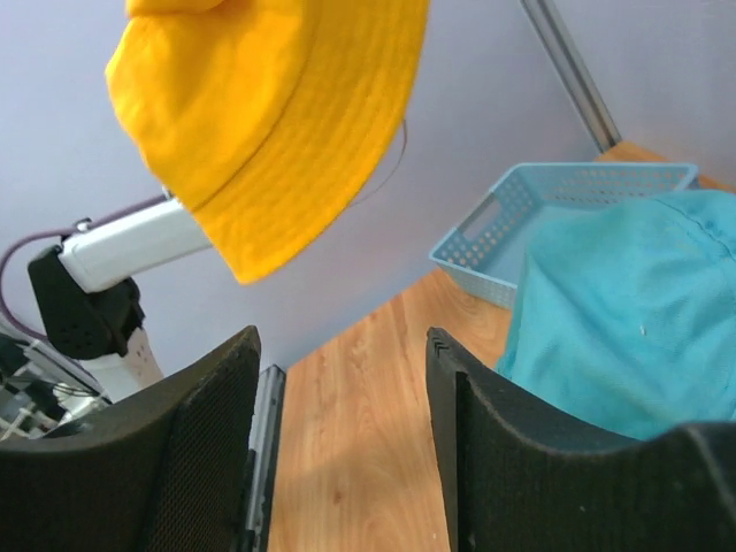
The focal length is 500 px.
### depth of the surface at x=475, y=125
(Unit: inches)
31.0 inches

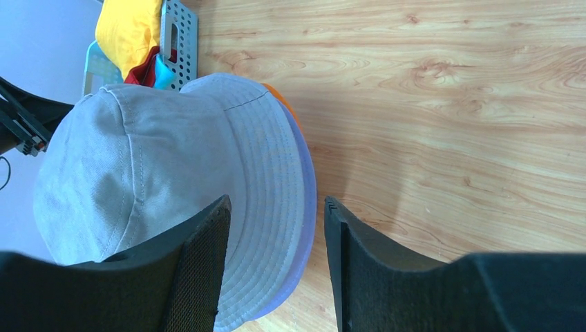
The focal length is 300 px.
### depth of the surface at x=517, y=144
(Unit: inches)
10.6 inches

